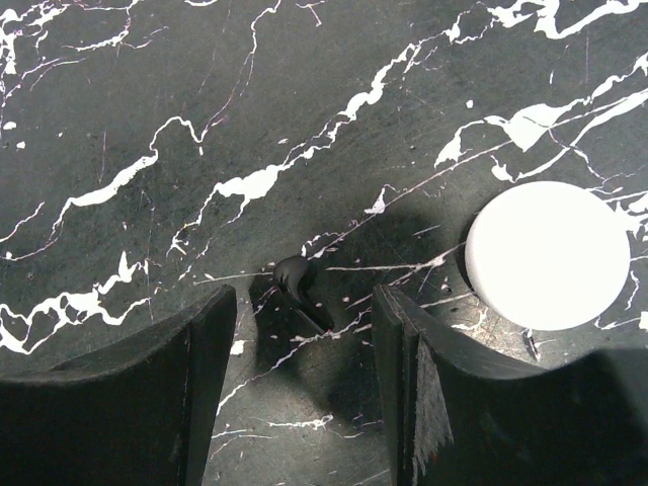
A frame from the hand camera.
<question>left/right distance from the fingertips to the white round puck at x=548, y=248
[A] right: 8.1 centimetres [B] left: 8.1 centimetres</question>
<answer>A</answer>
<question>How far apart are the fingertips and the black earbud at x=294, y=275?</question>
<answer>1.2 centimetres</answer>
